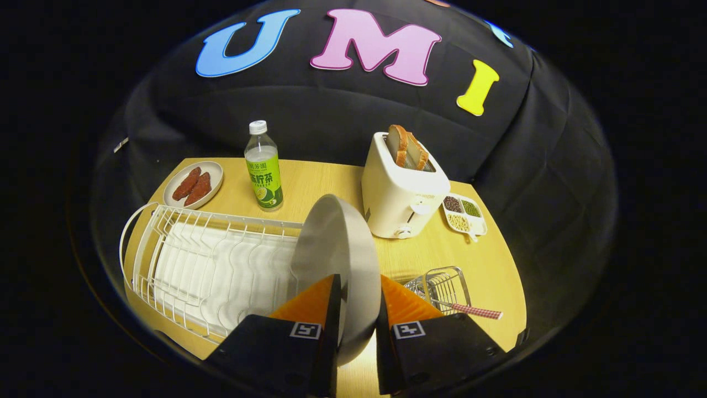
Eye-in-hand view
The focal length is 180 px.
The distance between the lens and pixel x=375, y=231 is 0.34 metres.
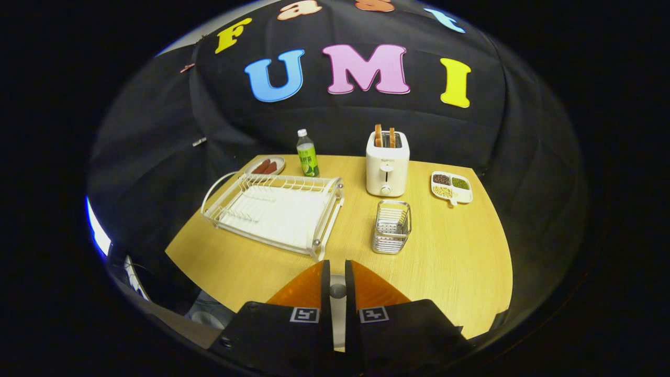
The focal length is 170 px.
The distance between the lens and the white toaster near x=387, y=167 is 0.43 metres.
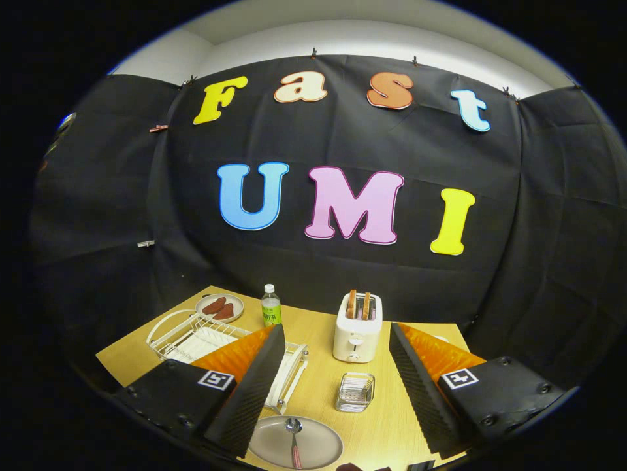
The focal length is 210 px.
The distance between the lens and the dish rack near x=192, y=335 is 0.55 metres.
